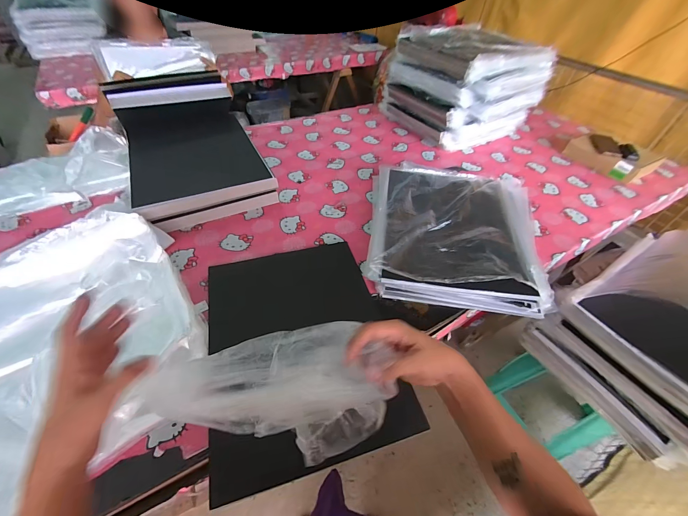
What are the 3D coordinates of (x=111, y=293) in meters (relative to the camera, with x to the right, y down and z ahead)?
(-0.533, 0.082, 0.670)

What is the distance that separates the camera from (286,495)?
1.210 meters

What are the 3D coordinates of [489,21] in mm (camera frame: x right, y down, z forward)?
(1063, -1718, 2127)

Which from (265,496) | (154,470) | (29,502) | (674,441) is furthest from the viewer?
(265,496)

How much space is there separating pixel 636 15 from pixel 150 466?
8.876ft

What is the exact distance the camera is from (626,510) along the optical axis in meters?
0.875

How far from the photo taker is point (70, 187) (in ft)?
2.969

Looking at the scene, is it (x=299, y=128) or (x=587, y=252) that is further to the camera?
(x=299, y=128)

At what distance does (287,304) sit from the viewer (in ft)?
2.580

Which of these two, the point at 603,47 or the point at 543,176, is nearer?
the point at 543,176

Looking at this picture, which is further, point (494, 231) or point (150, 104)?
point (150, 104)

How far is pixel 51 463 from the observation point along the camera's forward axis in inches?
10.09

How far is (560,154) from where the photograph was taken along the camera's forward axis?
1.335 meters

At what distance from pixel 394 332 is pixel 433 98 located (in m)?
1.243

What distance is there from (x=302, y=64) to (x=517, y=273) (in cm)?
247.4

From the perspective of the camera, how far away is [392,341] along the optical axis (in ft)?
1.082

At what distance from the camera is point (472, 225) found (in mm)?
880

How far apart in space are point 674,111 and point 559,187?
0.843 m

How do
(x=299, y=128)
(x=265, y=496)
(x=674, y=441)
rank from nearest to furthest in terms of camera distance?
(x=674, y=441)
(x=265, y=496)
(x=299, y=128)

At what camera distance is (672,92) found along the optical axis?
4.436 feet

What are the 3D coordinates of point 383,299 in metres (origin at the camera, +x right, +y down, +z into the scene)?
(0.102, 0.105, 0.749)

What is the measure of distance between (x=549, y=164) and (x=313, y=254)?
1.180m

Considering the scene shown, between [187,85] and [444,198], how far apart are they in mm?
1043
